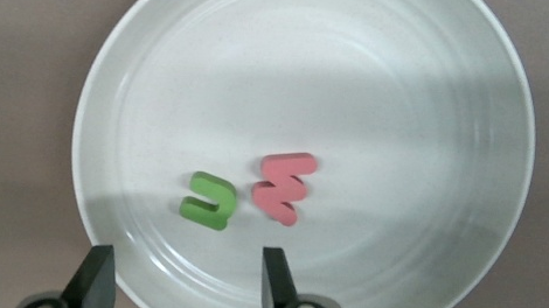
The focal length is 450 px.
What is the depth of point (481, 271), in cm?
20.4
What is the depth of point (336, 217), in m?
0.22
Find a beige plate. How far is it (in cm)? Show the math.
Location: (405, 61)
Edges: (74, 183), (530, 92)
Apparent span = sqrt((530 - 74)**2 + (183 - 92)**2) = 465 px
Real span ~ 19.5 cm
Distance from the camera = focal length * real span / apparent span = 450 * 19.5 / 465 = 18.9 cm
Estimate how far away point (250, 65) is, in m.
0.20
